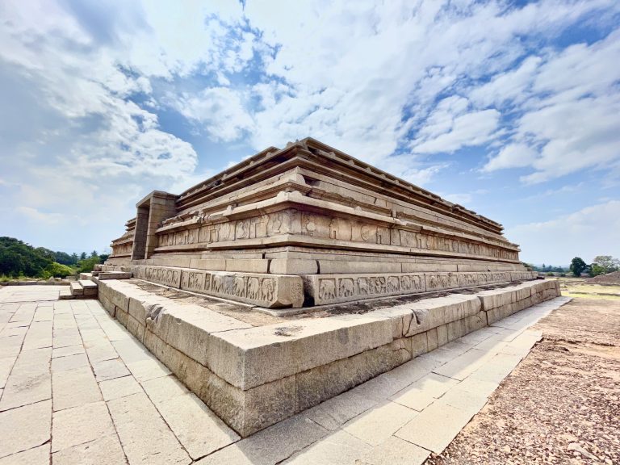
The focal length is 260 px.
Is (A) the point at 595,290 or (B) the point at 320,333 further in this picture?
(A) the point at 595,290

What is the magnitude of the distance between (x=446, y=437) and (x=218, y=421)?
168cm

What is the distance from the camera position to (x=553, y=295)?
38.2ft

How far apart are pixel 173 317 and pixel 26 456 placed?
55.7 inches

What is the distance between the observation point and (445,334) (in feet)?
13.3

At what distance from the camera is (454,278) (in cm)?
721

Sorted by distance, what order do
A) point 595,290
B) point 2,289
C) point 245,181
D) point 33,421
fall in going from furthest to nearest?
point 595,290, point 2,289, point 245,181, point 33,421

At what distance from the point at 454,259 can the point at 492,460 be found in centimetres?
764

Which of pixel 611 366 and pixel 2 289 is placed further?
pixel 2 289

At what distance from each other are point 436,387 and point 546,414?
33.3 inches

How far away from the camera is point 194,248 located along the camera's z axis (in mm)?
6859

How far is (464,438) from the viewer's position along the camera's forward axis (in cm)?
189

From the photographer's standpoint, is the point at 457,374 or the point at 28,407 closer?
the point at 28,407

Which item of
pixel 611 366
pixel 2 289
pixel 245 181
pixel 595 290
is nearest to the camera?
pixel 611 366

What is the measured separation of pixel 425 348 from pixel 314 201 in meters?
2.68

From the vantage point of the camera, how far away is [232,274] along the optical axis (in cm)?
435

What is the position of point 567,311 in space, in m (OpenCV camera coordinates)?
(7.70, 2.35, 7.80)

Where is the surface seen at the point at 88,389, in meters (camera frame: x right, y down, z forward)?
(-2.12, 1.50, 2.50)

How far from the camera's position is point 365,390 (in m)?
2.52

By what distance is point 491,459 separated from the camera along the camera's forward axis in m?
1.69

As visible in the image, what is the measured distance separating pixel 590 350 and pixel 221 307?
218 inches

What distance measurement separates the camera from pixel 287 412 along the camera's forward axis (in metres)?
2.03

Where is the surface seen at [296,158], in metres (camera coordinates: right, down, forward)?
(-0.24, -1.36, 4.79)
